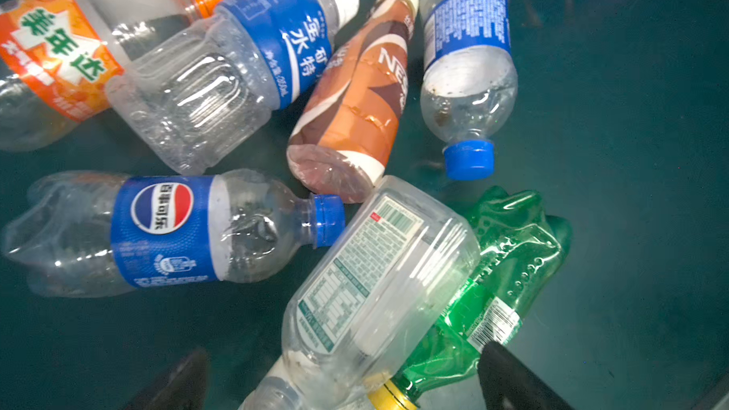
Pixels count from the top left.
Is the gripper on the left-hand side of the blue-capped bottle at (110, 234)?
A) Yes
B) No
B) No
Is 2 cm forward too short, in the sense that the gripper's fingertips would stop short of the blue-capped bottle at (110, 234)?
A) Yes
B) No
A) Yes
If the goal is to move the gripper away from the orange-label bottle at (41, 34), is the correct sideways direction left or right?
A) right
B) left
A) right
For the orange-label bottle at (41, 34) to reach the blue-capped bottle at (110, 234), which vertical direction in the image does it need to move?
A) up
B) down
B) down
